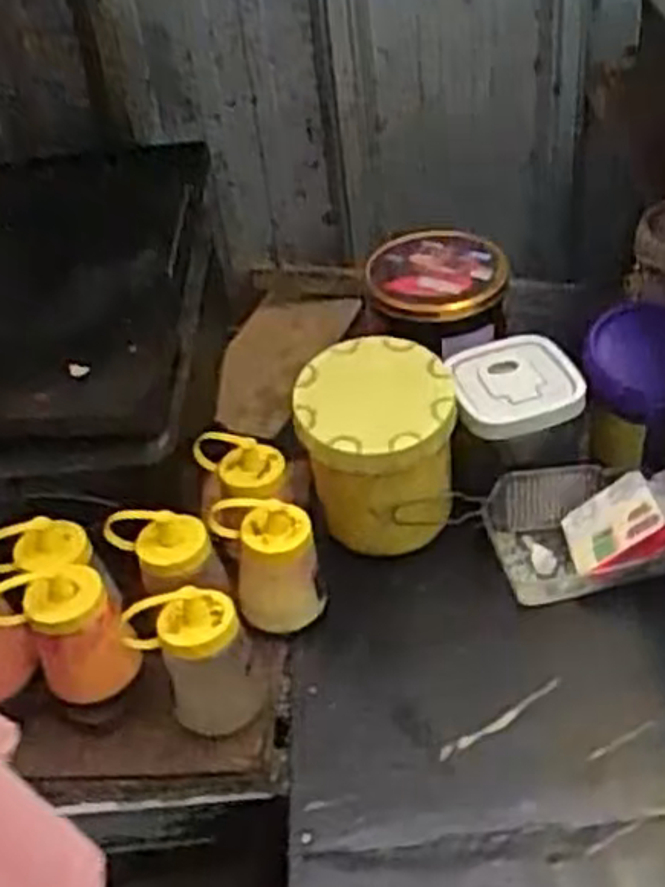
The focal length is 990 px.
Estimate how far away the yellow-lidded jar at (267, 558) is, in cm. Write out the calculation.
Edge pixels: (243, 497), (295, 633)
True span: about 12.2 cm
Span in the image = sqrt((295 - 243)^2 + (633 - 497)^2) = 146 px
Depth = focal length * true span / span in the image = 990 * 12.2 / 146 = 82.7 cm
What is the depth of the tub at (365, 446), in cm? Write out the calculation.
Edge pixels: (374, 335), (374, 556)
True span: about 20.3 cm
Span in the image = 556 - 335 = 221 px
Depth = focal length * true span / span in the image = 990 * 20.3 / 221 = 90.9 cm
